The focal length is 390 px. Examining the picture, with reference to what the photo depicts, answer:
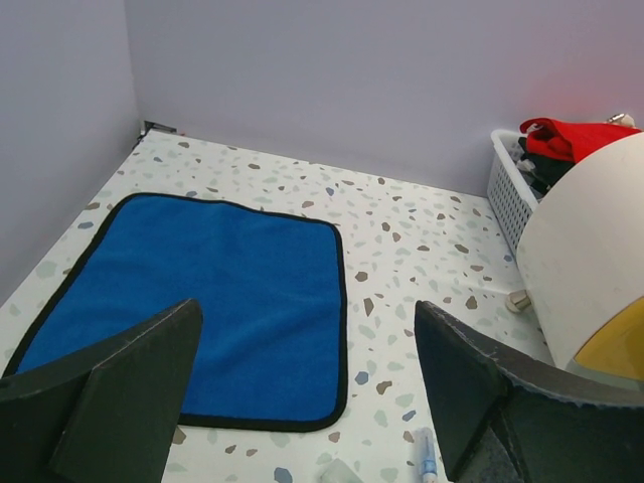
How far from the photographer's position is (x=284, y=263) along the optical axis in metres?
0.46

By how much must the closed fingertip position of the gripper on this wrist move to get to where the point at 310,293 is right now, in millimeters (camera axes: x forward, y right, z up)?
(287, -12, -29)

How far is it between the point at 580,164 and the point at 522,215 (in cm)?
15.8

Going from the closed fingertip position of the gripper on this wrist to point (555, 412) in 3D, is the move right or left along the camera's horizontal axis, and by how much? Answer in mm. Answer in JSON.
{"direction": "right", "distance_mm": 43}

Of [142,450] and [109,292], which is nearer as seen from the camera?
[142,450]

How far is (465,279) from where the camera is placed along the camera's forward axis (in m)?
0.51

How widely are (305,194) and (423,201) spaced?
0.632 feet

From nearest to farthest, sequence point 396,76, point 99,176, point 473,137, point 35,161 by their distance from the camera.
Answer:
point 35,161
point 99,176
point 396,76
point 473,137

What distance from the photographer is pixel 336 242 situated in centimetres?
50.9

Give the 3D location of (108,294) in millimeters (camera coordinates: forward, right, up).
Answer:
(380, -215, -48)

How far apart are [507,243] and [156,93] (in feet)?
1.96

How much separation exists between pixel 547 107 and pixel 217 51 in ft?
1.69

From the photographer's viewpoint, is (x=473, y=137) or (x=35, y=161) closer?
(x=35, y=161)

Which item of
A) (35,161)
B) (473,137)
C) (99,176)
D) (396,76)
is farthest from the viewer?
(473,137)

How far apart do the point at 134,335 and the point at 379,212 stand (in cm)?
50.0

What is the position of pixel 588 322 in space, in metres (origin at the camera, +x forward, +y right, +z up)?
(0.309, 0.207, -0.062)

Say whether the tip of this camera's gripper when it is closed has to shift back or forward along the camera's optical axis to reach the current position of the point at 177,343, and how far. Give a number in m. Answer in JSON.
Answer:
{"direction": "back", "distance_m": 0.024}

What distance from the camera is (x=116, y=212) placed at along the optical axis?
0.47 meters

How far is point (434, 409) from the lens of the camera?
4.87 inches

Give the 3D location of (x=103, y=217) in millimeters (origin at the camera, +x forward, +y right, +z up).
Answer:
(459, -266, 32)

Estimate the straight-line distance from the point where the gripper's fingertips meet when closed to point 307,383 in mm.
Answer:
232

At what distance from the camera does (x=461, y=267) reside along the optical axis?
530 mm

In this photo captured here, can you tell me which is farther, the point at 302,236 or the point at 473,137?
the point at 473,137

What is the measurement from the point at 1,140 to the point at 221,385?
1.018 feet

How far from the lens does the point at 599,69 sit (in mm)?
574

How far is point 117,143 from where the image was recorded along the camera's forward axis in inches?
23.17

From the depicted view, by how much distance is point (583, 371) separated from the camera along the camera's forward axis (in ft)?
1.05
